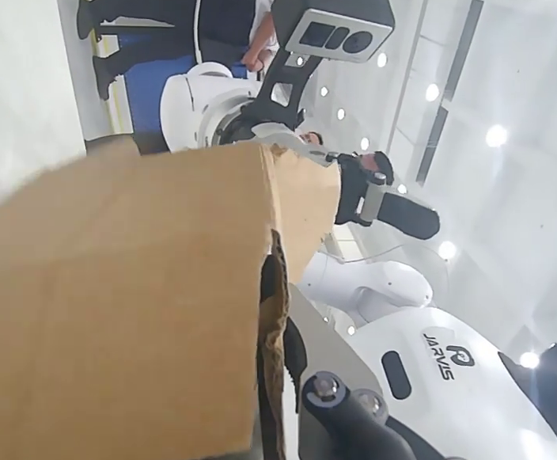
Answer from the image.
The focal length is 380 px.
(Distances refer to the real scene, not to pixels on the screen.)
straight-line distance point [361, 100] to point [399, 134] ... 0.96 m
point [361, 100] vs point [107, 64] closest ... Point [107, 64]
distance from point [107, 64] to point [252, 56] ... 0.97 m
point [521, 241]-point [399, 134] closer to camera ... Point [521, 241]
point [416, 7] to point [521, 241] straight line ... 3.37 m
